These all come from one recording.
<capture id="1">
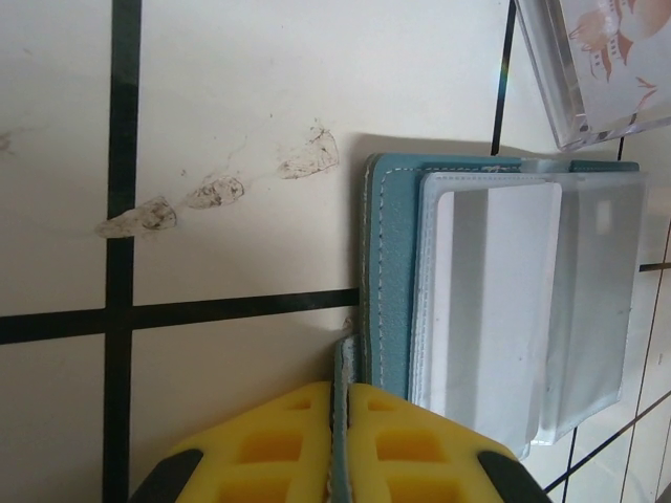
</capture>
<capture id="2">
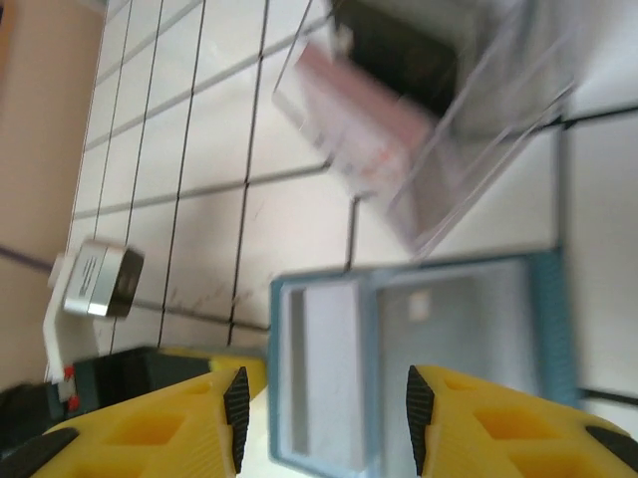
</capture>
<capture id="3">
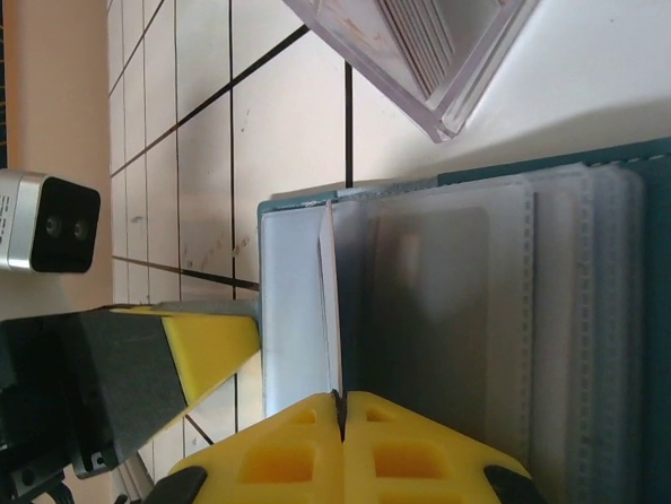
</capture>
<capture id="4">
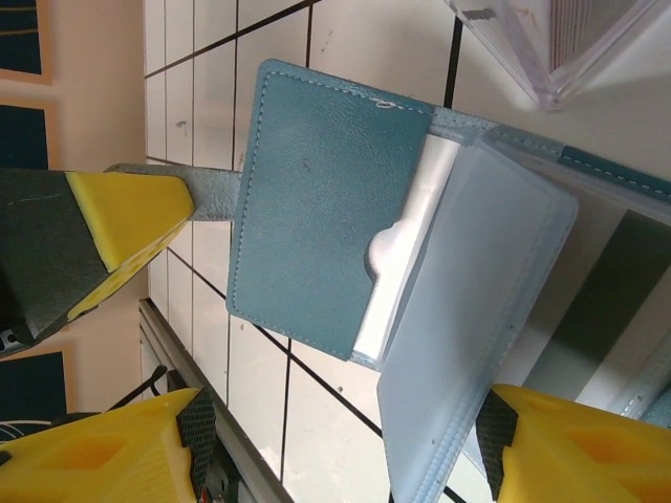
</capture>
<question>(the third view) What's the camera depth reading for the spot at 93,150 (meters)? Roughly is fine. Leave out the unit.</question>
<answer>0.61</answer>
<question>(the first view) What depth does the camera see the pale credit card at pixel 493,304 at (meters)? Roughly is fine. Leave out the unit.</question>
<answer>0.11</answer>
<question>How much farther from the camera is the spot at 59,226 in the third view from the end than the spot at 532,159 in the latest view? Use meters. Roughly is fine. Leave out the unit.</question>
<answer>0.50</answer>
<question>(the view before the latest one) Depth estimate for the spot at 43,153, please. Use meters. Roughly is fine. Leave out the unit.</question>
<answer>0.58</answer>
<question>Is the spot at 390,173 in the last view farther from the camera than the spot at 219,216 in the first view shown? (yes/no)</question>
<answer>yes</answer>
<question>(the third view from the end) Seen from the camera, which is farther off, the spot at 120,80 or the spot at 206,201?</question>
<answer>spot at 120,80</answer>
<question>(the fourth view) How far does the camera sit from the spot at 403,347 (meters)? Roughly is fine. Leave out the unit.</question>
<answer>0.13</answer>
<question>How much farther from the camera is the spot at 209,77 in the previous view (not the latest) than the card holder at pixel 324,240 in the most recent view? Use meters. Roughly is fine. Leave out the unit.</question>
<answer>0.10</answer>
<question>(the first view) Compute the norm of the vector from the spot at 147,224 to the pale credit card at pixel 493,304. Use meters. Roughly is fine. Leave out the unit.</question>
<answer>0.09</answer>
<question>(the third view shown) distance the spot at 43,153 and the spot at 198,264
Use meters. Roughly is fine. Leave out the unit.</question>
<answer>0.45</answer>
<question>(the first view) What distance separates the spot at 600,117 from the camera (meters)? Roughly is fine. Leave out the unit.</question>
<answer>0.14</answer>
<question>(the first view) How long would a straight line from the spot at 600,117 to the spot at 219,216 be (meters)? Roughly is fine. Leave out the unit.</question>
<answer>0.13</answer>
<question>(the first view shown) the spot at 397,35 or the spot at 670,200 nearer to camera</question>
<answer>spot at 397,35</answer>
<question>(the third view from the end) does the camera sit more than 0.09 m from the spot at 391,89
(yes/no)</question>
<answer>yes</answer>
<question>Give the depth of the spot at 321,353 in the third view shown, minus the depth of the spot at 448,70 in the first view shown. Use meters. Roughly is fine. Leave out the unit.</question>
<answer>0.04</answer>
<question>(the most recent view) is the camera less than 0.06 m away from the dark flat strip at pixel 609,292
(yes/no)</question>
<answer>no</answer>
